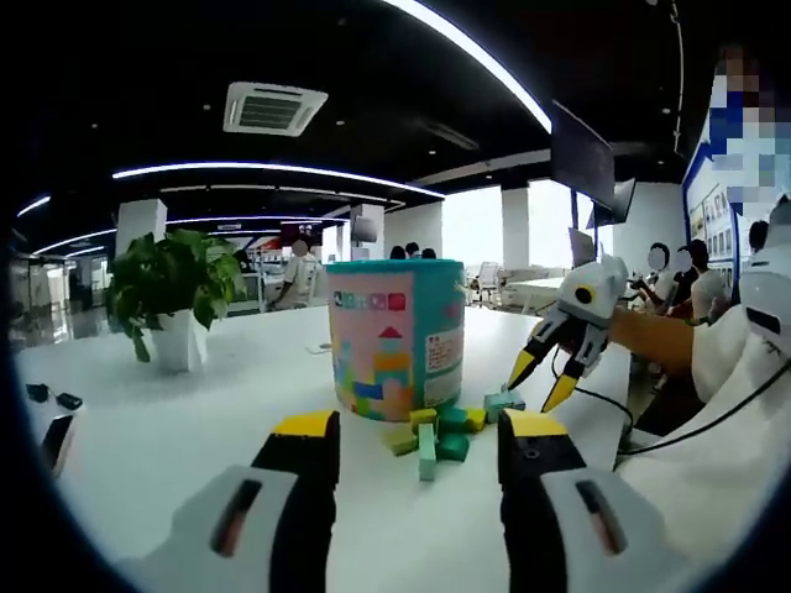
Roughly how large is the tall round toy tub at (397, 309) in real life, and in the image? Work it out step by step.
True span ≈ 17.3 cm
Opposite edges: (331, 340), (462, 340)
Apparent span = 462 − 331 = 131 px
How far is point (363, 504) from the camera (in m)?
0.174
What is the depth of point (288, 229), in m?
3.366
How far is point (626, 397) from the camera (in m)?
0.297
